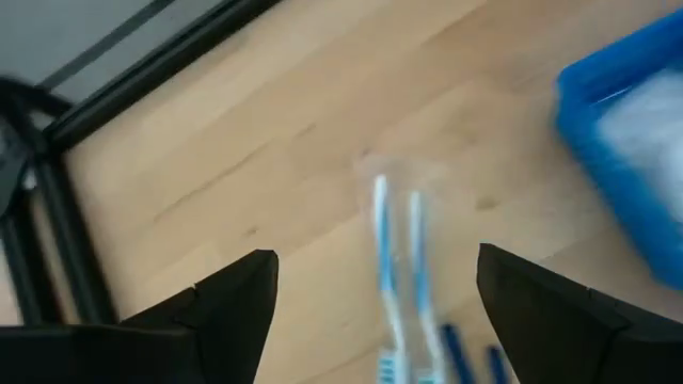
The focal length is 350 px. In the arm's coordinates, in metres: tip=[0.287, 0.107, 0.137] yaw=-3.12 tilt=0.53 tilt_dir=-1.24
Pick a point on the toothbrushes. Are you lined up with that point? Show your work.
Toothbrushes: pixel (386, 260)
Where the gripper would land: (394, 252)
Error right in the image ≈ -0.006 m
Error up in the image ≈ -0.006 m
Image right, in the arm's axes = (cos(yaw), sin(yaw)) = (cos(-3.12), sin(-3.12)) = (-1.000, -0.022)
Image up, in the arm's axes = (-sin(yaw), cos(yaw)) = (0.022, -1.000)
Move = error right × image right + error up × image up = -0.006 × (-1.000, -0.022) + (-0.006) × (0.022, -1.000) = (0.006, 0.006) m
Goal = tip + move = (0.287, 0.107) + (0.006, 0.006) = (0.293, 0.113) m
Length of the move = √(0.006² + 0.006²) = 0.008 m
Lined up (within 0.02 m)? 0.008 < 0.02, so yes
